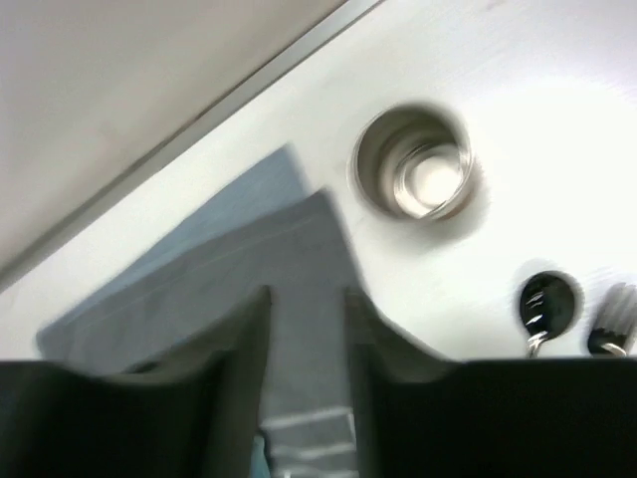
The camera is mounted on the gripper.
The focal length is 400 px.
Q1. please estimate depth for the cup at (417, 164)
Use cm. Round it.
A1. Around 33 cm.

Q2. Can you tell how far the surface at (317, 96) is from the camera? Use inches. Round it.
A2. Around 15 in.

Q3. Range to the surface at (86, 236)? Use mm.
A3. Around 546 mm.

